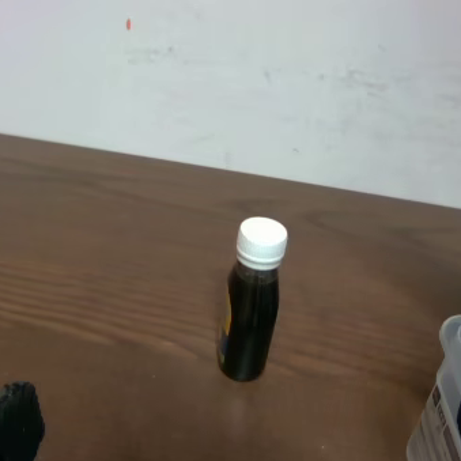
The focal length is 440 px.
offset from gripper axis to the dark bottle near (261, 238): 13 millimetres right / 38 millimetres down
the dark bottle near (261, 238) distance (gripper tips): 169 millimetres
